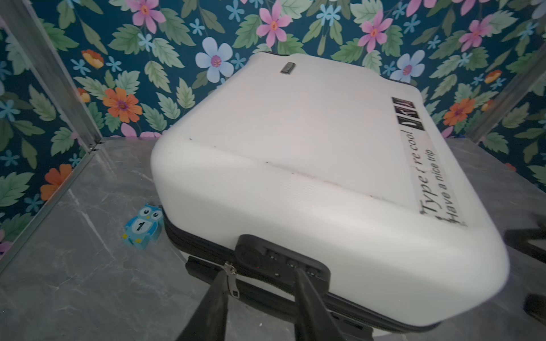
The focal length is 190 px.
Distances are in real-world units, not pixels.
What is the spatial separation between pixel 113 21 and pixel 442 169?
0.586 meters

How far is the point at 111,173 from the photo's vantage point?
432mm

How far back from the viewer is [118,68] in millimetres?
439

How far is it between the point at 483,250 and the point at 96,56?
0.660m

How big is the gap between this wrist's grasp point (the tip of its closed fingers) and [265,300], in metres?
0.151

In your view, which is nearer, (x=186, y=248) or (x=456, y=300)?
(x=456, y=300)

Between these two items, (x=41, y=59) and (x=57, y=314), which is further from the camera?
(x=41, y=59)

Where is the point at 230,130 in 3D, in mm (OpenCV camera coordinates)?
(-32, -37, 177)

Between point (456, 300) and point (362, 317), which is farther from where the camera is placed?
point (362, 317)

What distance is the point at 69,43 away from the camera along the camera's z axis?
1.323 ft

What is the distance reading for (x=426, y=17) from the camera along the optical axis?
0.429 meters

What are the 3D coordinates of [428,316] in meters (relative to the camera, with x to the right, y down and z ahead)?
(0.131, 0.106, 0.151)

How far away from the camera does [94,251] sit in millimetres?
313

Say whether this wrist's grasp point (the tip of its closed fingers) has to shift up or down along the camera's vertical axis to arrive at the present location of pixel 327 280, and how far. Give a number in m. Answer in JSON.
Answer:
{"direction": "down", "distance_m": 0.028}

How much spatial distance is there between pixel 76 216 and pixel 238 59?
448 millimetres

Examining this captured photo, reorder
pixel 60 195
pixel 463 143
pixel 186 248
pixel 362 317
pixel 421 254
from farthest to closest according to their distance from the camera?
pixel 463 143
pixel 60 195
pixel 186 248
pixel 362 317
pixel 421 254

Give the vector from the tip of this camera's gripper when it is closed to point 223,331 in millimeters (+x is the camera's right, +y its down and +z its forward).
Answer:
(-17, 15, -10)

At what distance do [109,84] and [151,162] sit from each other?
445 mm

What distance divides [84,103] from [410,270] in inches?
27.43

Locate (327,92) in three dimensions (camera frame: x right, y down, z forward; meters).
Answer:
(0.085, -0.101, 0.255)

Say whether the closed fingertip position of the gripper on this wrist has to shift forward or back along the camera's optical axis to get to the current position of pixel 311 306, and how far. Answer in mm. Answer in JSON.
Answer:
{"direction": "back", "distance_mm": 30}

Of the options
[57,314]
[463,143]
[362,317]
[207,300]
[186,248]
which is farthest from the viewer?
[463,143]

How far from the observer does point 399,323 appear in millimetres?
170

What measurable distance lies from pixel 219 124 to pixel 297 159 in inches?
3.21

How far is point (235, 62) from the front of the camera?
1.495 feet

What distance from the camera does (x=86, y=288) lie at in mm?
275

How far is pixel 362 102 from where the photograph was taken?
0.805 feet
